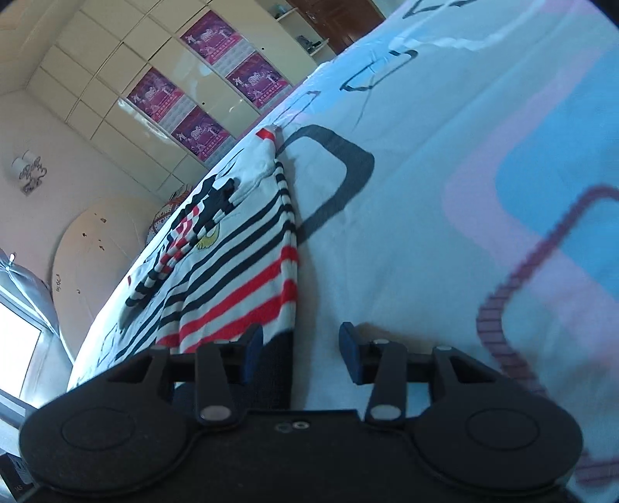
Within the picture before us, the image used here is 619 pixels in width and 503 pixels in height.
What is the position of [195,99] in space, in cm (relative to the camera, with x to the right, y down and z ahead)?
(-102.0, -156.2, 226.0)

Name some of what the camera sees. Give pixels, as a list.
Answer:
- window (17,348)

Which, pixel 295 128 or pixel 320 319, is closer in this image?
pixel 320 319

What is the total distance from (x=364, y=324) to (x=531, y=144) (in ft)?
0.521

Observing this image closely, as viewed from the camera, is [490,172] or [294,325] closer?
[490,172]

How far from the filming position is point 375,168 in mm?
228

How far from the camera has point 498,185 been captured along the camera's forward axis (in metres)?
0.137

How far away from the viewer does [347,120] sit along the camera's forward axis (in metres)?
0.316

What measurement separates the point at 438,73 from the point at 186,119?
273.9cm

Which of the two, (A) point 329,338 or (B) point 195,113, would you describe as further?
(B) point 195,113

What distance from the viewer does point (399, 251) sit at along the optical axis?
16.8 cm

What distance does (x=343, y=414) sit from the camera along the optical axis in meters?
0.061

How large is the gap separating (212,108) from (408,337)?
2.855 metres

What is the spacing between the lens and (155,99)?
214.3cm

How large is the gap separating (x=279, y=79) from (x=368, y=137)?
2.665m

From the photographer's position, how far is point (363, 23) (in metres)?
2.429

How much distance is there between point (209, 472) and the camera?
43 millimetres

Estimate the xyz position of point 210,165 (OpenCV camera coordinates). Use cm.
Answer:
(-94.6, -100.9, 270.6)
